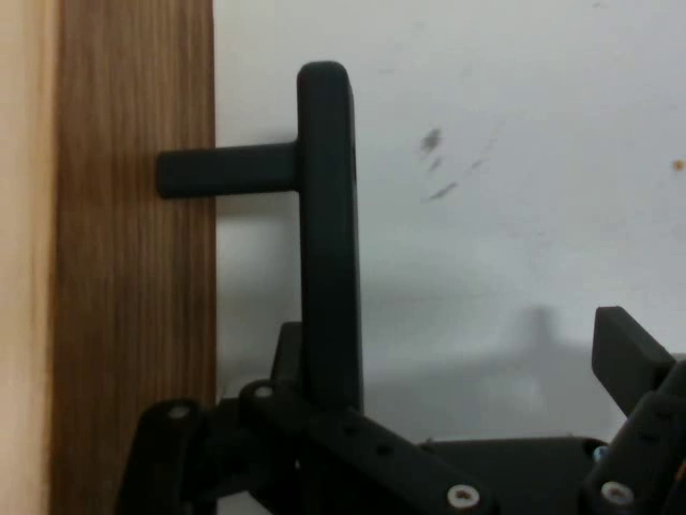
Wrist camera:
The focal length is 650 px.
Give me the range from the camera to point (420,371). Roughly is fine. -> 20 centimetres
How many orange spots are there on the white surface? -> There is one orange spot on the white surface.
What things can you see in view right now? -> I can see a black bar-shaped handle, a strip of brown wood beside lighter wood, a white marked surface, and parts of my black gripper.
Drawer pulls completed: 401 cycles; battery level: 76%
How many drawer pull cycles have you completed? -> I have completed 401 drawer pull cycles.
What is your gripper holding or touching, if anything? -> A black handle-like bar
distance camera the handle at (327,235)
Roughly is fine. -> 15 centimetres
